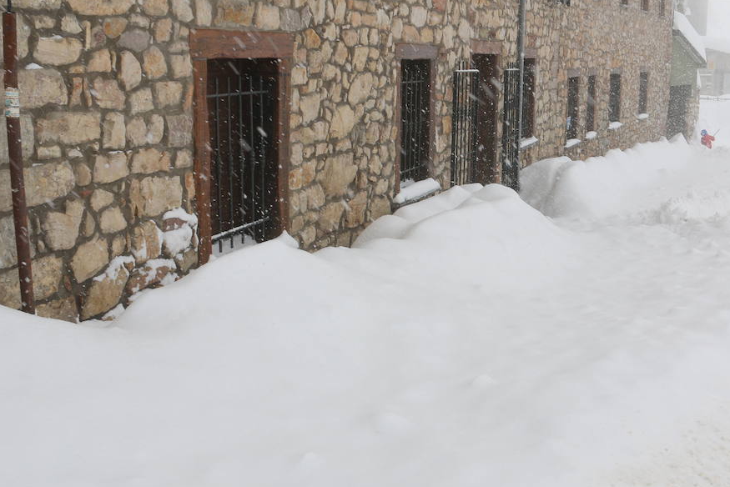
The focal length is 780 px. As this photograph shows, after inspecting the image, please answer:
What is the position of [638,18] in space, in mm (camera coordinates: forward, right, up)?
(15981, 5744, 4730)

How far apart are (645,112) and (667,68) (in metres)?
2.43

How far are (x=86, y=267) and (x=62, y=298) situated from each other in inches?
7.2

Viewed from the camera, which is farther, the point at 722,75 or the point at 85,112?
the point at 722,75

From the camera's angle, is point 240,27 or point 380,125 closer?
point 240,27

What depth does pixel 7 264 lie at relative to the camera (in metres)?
3.31

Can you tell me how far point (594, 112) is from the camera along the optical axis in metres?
13.7

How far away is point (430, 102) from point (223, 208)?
9.79ft

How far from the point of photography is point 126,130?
3.86 m

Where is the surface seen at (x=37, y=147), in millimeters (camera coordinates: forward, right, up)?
(3417, -1367, 407)

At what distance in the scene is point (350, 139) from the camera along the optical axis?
6.01 m

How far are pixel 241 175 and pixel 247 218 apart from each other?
297 mm

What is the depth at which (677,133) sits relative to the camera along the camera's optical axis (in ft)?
63.8

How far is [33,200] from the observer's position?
3.42 meters

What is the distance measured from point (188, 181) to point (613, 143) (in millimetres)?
12175

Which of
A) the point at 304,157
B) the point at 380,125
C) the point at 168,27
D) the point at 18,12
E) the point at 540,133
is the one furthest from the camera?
the point at 540,133

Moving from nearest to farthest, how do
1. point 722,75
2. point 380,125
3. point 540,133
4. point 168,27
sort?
point 168,27 → point 380,125 → point 540,133 → point 722,75

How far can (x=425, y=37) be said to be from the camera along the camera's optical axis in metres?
7.14

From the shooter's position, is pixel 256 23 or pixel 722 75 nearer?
pixel 256 23

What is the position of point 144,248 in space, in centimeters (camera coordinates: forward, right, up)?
(403, -110, -3)

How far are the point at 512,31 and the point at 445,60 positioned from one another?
2.09 metres

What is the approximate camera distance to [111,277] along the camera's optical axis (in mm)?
3818

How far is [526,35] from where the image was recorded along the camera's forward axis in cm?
979
